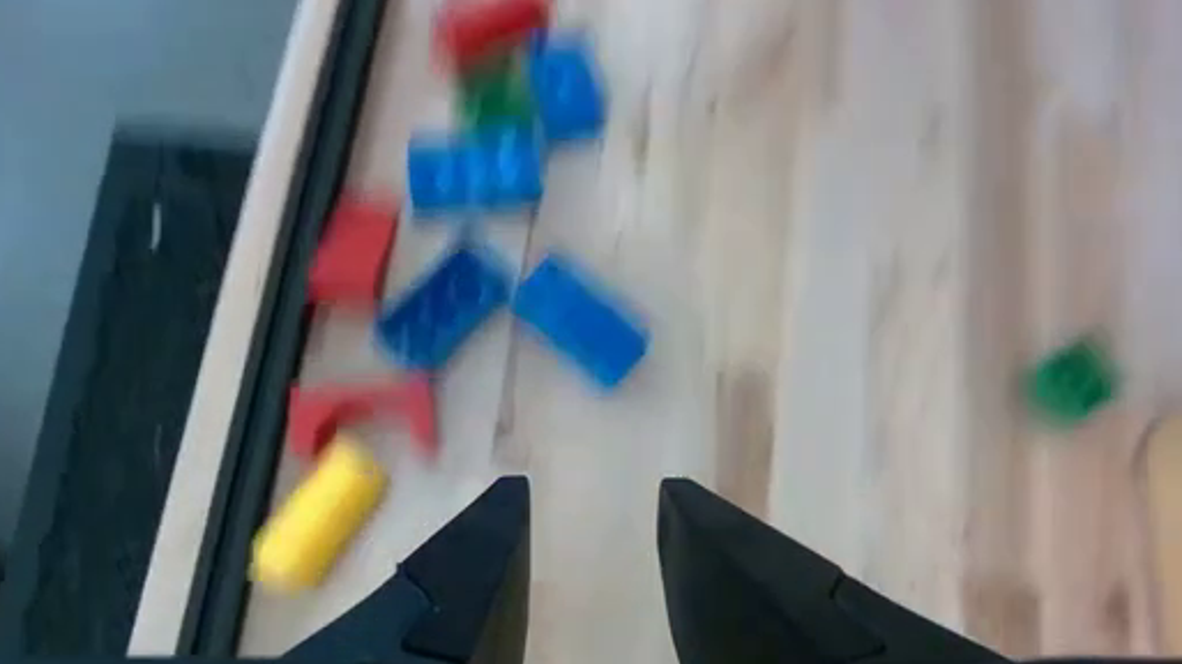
Input: To wedge a folded napkin into the gap between the yellow block at x=314, y=526 and the green block at x=1070, y=379, which side of the yellow block at x=314, y=526 should it go against, from the camera's view: right or left?
Output: right
Input: With x increasing rightward in the image, would sorting the list [the green block at x=1070, y=379, the red block at x=328, y=404] by descending x leave it unchanged?
Output: yes
Input: Turn the image a quarter turn counterclockwise. Which of the yellow block at x=314, y=526 or the green block at x=1070, y=379 would then be further left?
Output: the green block
Input: If you cut the photo in half but wanted to keep the red block at x=328, y=404, which half would you throw away, left or right?
Output: right
Input: To centre the yellow block at x=314, y=526 in the frame, would a left or right pan of the camera help?
Output: left
